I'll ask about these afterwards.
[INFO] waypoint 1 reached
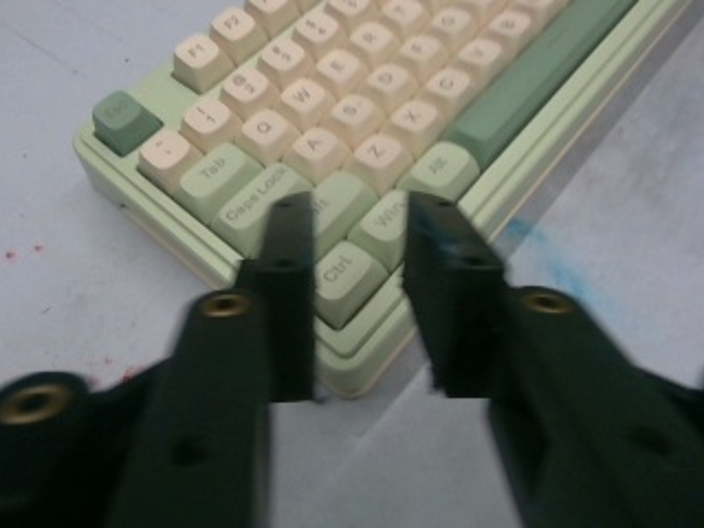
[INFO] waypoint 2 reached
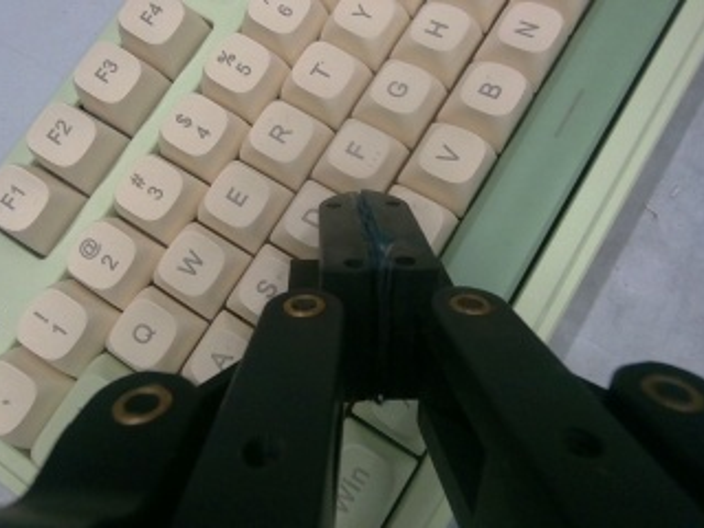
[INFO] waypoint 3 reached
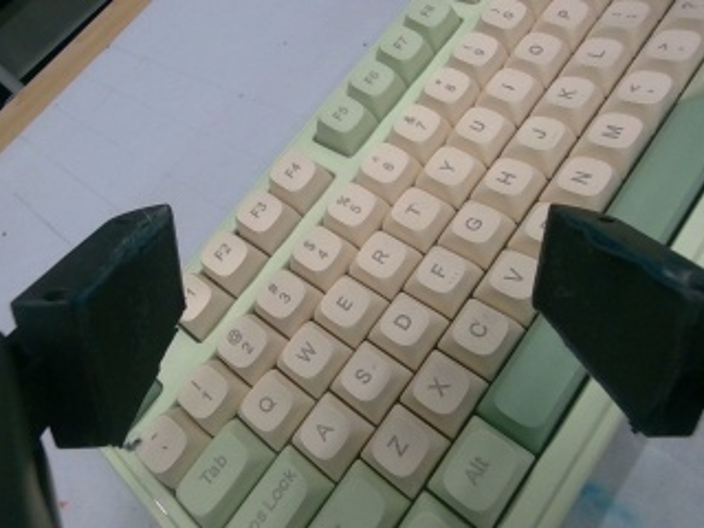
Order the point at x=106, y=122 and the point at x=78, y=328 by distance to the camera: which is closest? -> The point at x=78, y=328.
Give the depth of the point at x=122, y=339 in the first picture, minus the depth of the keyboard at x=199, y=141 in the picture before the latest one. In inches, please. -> 2.0 inches.
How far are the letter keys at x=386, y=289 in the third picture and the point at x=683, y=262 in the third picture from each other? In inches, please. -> 3.3 inches.
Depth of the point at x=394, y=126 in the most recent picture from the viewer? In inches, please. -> 6.6 inches.
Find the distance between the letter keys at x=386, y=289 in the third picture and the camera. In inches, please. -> 5.8 inches.
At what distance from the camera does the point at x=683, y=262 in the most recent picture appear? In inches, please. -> 3.0 inches.
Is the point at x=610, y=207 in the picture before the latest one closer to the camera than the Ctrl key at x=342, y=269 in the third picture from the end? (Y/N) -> Y.
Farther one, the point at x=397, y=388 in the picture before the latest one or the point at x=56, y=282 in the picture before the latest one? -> The point at x=56, y=282 in the picture before the latest one.
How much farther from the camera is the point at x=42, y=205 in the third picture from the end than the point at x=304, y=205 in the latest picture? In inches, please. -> 1.2 inches.
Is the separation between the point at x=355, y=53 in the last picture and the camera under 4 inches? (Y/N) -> N.
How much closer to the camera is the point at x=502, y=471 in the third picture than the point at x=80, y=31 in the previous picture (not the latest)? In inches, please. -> 2.1 inches.
